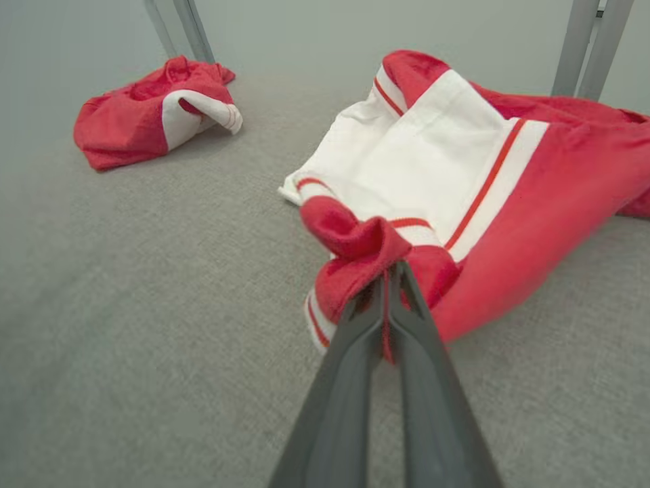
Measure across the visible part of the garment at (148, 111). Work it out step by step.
Real span ≈ 15.5 cm
Opposite edges: (73, 135), (226, 88)
Apparent span = sqrt((226 - 73)^2 + (135 - 88)^2) = 160 px
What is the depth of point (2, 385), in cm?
16.3
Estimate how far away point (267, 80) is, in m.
0.467
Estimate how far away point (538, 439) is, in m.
0.119
